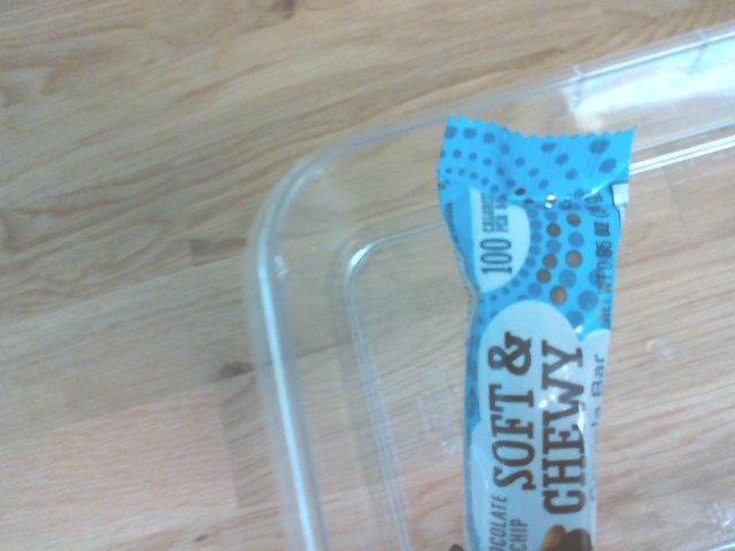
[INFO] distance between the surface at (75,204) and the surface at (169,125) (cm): 5.6
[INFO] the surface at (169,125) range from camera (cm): 32.3
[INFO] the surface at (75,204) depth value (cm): 31.9
